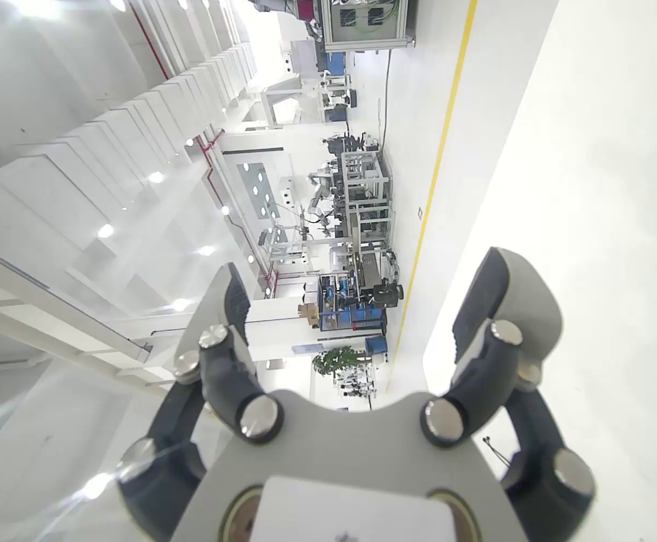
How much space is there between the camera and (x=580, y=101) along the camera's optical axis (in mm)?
186

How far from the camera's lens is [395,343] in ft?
15.822

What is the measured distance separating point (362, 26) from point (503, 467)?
10.697 feet

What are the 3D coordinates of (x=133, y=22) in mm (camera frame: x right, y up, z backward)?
(-3748, 4836, -4622)

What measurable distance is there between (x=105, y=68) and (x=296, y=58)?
415.3cm

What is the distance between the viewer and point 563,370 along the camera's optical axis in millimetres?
252

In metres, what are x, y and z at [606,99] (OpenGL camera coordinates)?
(0.233, 0.143, -0.164)

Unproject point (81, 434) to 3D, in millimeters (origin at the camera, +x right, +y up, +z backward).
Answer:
(-3782, -2486, -4461)

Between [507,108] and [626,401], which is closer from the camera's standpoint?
[626,401]

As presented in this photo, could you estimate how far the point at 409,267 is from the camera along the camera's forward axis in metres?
3.370

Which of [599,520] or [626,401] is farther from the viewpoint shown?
[599,520]

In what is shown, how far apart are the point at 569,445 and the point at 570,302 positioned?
160 mm

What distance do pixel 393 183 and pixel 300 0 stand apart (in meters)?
2.367

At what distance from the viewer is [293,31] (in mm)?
5790

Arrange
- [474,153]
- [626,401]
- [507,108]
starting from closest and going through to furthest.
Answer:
1. [626,401]
2. [507,108]
3. [474,153]

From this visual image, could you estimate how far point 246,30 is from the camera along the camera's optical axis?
5.929 m

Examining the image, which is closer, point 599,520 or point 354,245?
point 599,520

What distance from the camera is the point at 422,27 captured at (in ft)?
6.373

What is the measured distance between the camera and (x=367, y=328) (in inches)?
217.77

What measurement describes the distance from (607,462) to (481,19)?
2017mm

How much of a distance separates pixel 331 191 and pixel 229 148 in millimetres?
4567

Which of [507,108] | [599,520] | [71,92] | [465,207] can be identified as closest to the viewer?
[599,520]

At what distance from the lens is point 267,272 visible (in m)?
7.806
